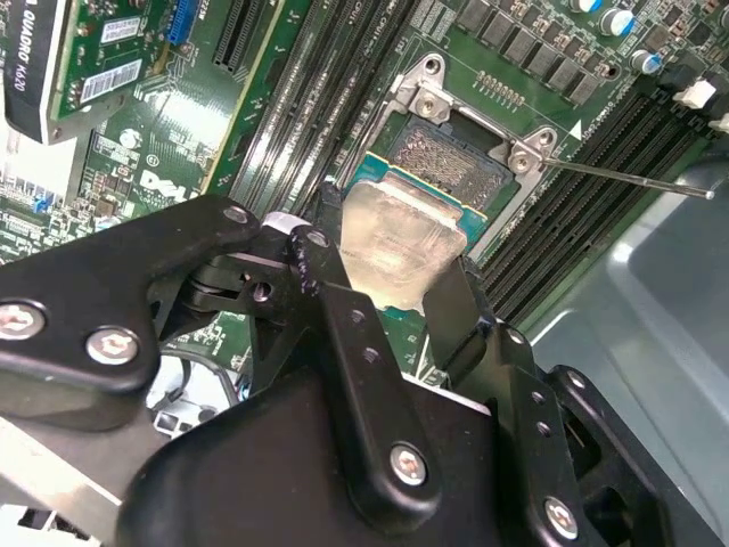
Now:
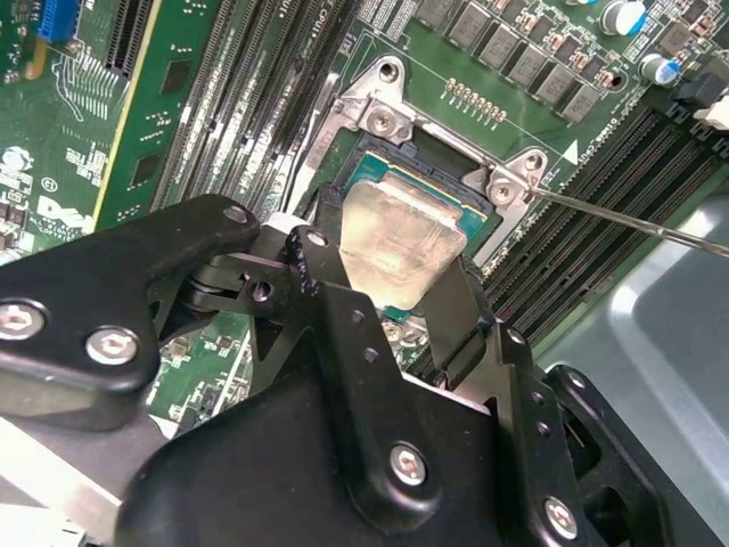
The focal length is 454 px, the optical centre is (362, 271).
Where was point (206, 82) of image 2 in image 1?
[288, 75]
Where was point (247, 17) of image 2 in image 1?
[326, 24]
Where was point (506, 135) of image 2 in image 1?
[524, 116]
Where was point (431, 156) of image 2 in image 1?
[464, 134]
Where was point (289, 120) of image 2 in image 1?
[353, 105]
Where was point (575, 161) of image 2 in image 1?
[579, 137]
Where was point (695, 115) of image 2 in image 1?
[674, 97]
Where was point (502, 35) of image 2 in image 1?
[523, 37]
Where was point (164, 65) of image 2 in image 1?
[269, 61]
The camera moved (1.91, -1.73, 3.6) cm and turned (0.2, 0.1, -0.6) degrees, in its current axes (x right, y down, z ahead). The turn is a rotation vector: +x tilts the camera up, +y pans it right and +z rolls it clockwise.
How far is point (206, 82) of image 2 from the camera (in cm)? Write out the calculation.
In image 1: (288, 75)
Lens distortion: small
Without the rotation = (288, 75) rotated by (-0.2, -0.1, 0.6) degrees = (289, 76)
Parallax in x = 289 - 206 = 83 px
Pixels from centre = 289 - 362 = -73 px
Depth = (focal length × move right - pixels from centre × move ahead) / parallax = (454 × 1.91 - (-73) × 3.6) / 83 = (867.14 - (-262.8)) / 83 = 1129.94 / 83 = 13.6 cm
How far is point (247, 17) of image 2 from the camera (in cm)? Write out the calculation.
In image 1: (326, 24)
Lens distortion: small
Without the rotation = (326, 24) rotated by (-0.2, -0.1, 0.6) degrees = (328, 26)
Parallax in x = 328 - 247 = 81 px
Pixels from centre = 328 - 362 = -34 px
Depth = (focal length × move right - pixels from centre × move ahead) / parallax = (454 × 1.91 - (-34) × 3.6) / 81 = (867.14 - (-122.4)) / 81 = 989.54 / 81 = 12.2 cm
